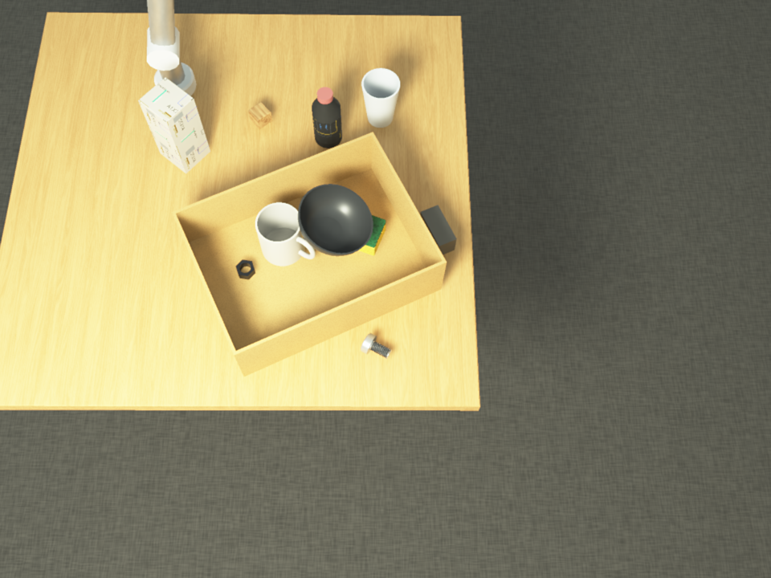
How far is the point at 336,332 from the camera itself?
1.530 metres

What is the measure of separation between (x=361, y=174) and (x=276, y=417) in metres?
0.987

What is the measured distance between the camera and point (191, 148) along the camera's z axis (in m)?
1.632

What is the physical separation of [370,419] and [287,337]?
1030 mm

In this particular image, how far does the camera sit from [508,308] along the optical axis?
8.409 feet

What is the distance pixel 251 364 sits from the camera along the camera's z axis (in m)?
1.471

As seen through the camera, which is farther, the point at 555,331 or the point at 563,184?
the point at 563,184

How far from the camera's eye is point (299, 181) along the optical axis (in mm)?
1600

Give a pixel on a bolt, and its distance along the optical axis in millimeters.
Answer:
[374, 346], 1509 millimeters

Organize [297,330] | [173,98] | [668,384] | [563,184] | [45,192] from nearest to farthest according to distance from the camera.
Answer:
[297,330], [173,98], [45,192], [668,384], [563,184]

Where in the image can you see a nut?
[242,265]

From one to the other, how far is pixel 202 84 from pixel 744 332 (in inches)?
69.20

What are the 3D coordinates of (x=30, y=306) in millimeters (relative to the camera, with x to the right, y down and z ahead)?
(-659, 32, 1557)

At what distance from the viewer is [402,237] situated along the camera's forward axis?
63.92 inches

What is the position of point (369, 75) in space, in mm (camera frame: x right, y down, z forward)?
(-31, -421, 1651)

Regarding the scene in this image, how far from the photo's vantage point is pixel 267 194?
1.590m

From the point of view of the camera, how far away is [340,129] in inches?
65.82

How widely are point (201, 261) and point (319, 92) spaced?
0.390m

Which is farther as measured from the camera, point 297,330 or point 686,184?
point 686,184
